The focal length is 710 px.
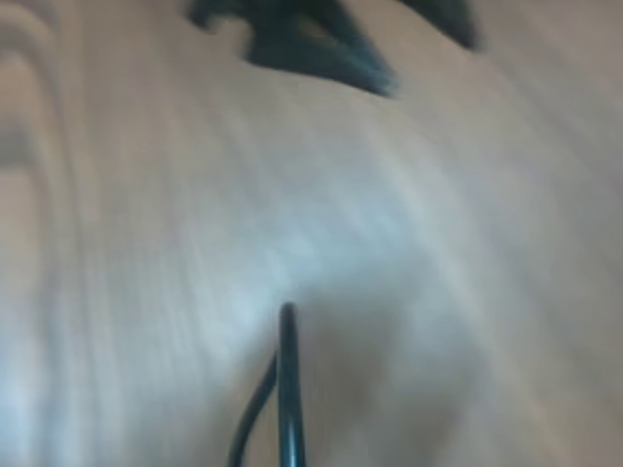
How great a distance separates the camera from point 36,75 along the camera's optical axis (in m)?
0.572

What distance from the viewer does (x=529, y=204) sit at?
481 mm

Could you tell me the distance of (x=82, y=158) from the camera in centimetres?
51.6

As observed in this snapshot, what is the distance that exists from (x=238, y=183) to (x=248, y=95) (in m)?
0.089

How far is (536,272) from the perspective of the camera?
17.61 inches

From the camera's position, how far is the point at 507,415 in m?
0.390

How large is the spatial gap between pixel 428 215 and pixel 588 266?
0.345 ft

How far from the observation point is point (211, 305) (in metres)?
0.437

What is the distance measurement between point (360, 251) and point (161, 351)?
0.141 m

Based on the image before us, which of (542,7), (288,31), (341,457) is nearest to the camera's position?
(288,31)

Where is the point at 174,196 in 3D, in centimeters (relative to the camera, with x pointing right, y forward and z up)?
(-9.5, 49.2, 2.5)

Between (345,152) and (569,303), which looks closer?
(569,303)

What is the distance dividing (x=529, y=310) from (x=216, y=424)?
0.199 meters

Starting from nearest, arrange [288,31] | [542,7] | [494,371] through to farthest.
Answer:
[288,31] < [494,371] < [542,7]

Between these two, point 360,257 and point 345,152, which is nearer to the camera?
point 360,257

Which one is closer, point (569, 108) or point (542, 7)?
point (569, 108)

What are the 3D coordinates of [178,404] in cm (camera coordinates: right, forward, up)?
(-7.6, 39.8, -9.8)

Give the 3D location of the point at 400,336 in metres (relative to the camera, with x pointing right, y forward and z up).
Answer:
(0.052, 0.421, -0.062)

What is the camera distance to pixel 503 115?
1.746 feet

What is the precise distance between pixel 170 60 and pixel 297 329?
0.271 meters

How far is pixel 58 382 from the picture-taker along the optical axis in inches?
16.04

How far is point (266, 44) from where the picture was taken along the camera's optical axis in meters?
0.297

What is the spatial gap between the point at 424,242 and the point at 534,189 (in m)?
0.089
